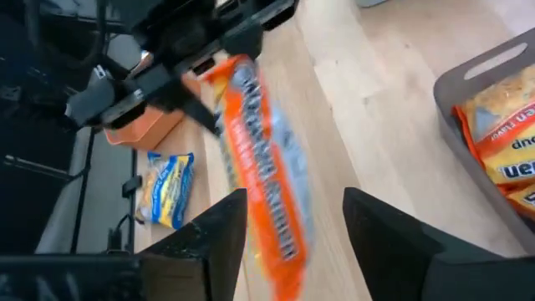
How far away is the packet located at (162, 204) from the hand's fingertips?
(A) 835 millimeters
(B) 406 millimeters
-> B
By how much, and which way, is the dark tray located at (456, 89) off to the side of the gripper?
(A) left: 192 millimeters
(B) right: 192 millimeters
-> B
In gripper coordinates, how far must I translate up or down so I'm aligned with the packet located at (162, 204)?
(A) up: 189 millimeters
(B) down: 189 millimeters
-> B
